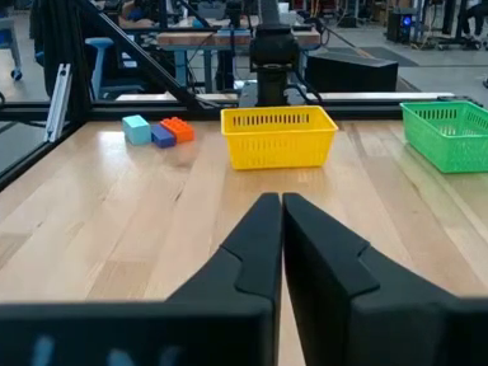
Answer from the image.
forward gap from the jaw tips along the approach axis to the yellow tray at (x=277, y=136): 16.0 in
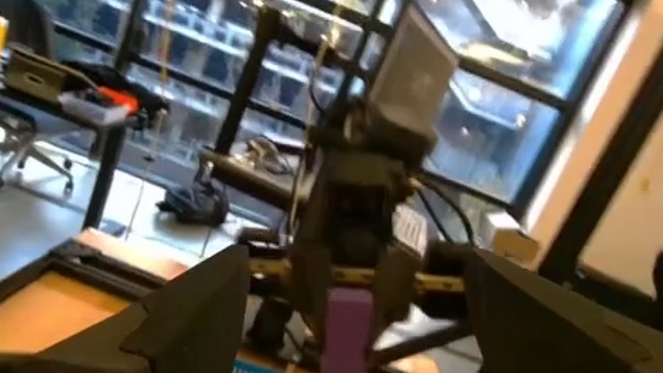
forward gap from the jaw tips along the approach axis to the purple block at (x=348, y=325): 5.4 in
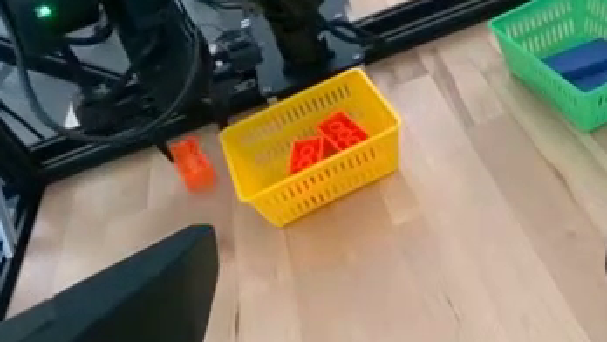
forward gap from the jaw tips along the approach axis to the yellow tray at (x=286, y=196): 13.6 in
